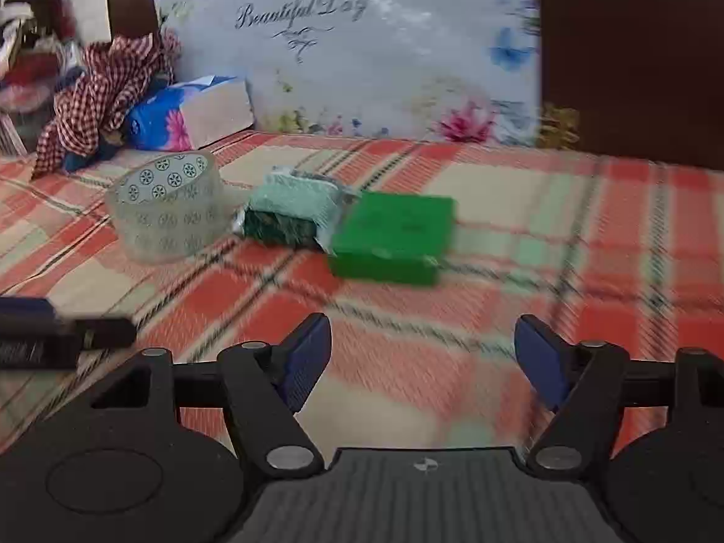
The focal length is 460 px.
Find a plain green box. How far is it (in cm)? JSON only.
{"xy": [391, 238], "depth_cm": 23.8}
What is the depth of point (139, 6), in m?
0.491
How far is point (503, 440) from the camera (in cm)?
15.0
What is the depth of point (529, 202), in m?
0.291
